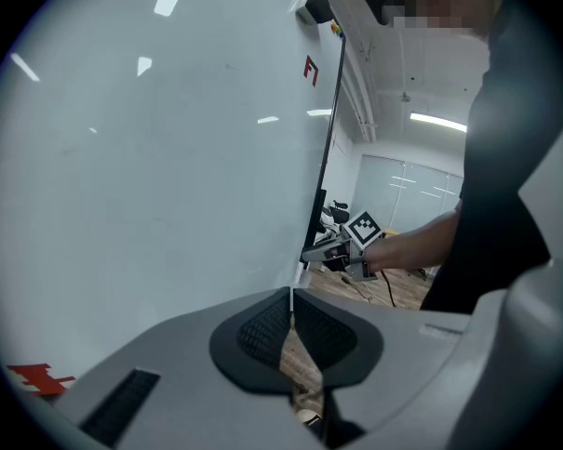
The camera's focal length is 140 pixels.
Q: Is the spot at (355, 244) further back in the scene than the spot at (202, 279)?
A: yes
Q: How much distance separates the camera from the spot at (369, 195)? Measure in cm.
A: 315.9 centimetres
Q: Determine the distance from the spot at (355, 244) to the spot at (202, 279). Measure in cm.
A: 28.6 centimetres
Q: Depth to the spot at (193, 165), please. Measure in cm.
A: 12.7 centimetres
Q: Say the depth of the spot at (386, 290). Measure in cm.
A: 177.0 centimetres
Q: Find the depth of the spot at (253, 143). Measure in cm.
A: 17.5 centimetres
Q: At what distance from the camera does the spot at (162, 237) appear? Measure in cm.
A: 12.4 centimetres
